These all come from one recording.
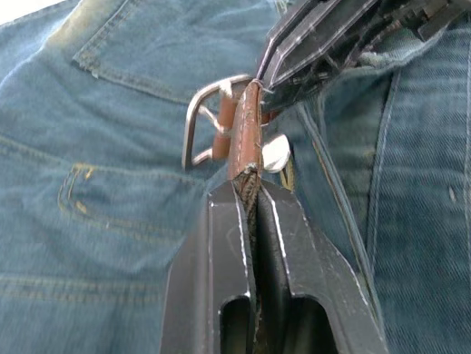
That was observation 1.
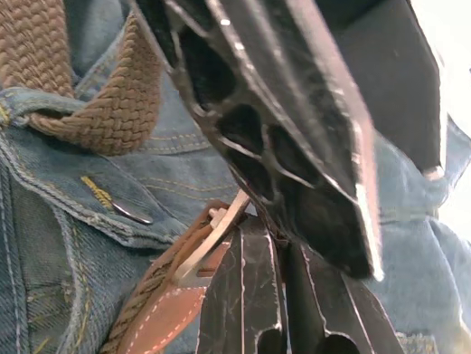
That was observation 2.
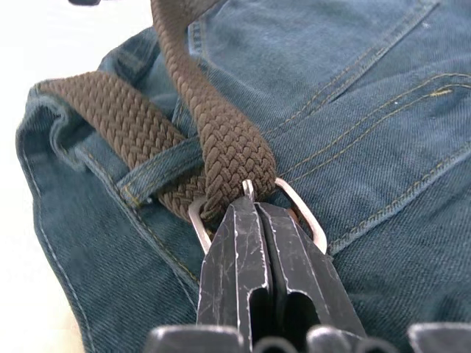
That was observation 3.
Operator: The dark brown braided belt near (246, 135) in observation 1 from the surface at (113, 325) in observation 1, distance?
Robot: 15.0cm
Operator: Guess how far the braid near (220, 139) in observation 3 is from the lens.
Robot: 10.2cm
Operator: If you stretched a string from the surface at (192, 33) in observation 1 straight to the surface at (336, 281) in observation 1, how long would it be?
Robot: 28.9cm
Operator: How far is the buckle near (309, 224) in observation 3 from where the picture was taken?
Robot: 9.6cm
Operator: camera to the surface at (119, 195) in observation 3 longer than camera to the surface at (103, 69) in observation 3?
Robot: no
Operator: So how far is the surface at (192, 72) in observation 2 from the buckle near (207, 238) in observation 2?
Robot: 4.8cm
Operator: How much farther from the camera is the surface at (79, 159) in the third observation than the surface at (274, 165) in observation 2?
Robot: 6.9cm
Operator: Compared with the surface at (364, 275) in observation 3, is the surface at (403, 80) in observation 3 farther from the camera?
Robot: yes
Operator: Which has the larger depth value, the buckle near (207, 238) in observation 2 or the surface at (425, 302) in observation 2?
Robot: the surface at (425, 302) in observation 2
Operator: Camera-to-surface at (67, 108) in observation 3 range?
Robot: 12.7cm
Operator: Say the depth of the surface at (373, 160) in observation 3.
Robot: 11.3cm
